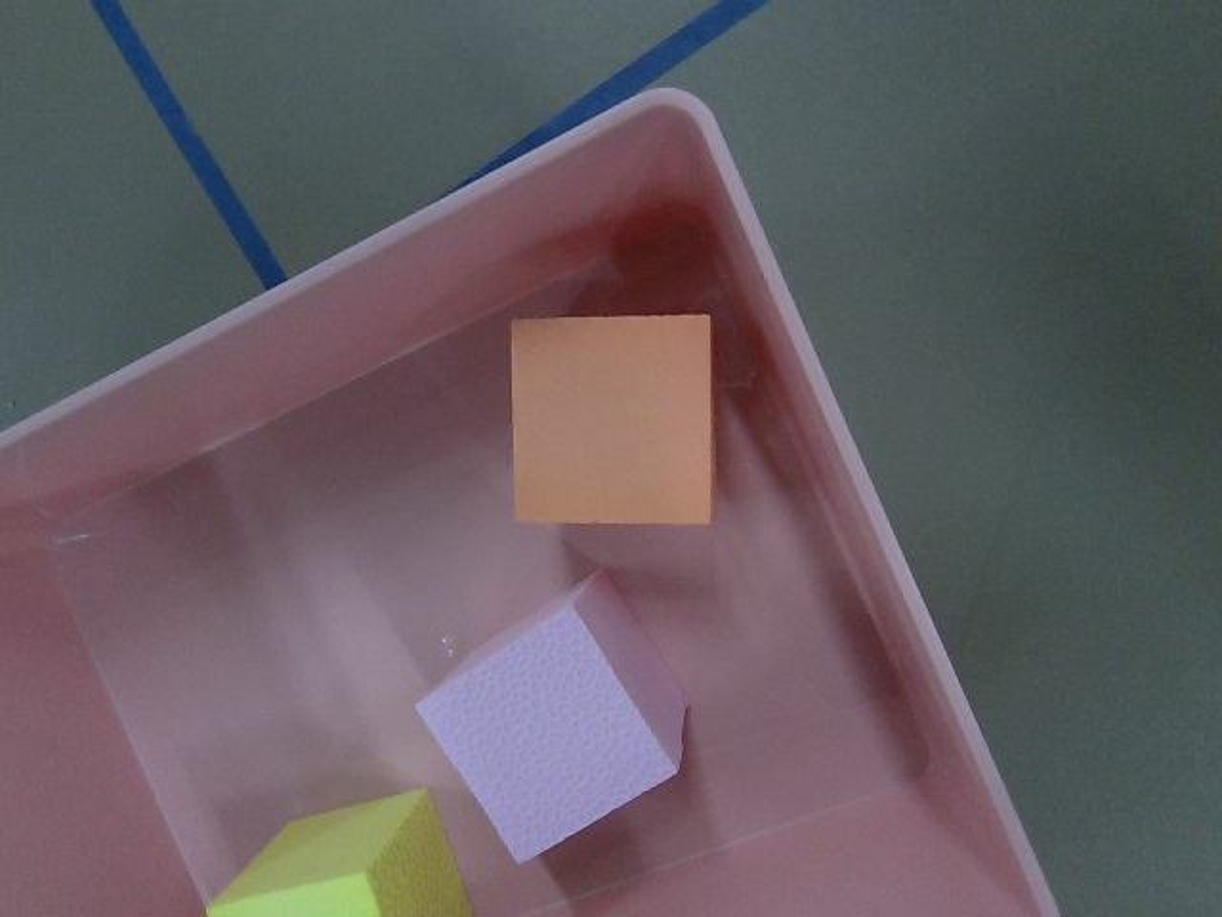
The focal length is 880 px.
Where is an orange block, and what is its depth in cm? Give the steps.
Pixel: (613, 392)
Endpoints: (612, 318), (612, 522)
Apparent size = 522 − 318 = 204 px
True size ≈ 6.3 cm
Distance = focal length × true size ÷ apparent size = 880 × 6.3 ÷ 204 = 27.2 cm
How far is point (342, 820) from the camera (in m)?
0.346
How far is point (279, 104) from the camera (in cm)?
34.3
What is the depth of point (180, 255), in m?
0.354
